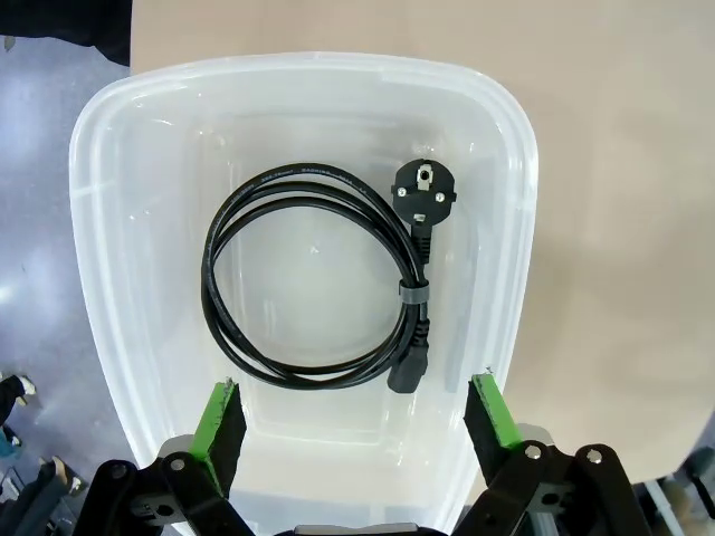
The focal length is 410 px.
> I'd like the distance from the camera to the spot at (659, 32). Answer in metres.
Roughly 0.201 metres.
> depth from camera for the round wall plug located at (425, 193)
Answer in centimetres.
Roughly 21.3 centimetres.
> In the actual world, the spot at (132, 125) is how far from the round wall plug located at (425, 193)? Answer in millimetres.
Roughly 159 millimetres.
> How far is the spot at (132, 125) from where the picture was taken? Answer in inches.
Roughly 6.9 inches.
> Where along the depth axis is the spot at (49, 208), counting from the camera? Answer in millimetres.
Roughly 1184 millimetres.
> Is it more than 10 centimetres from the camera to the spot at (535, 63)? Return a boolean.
True
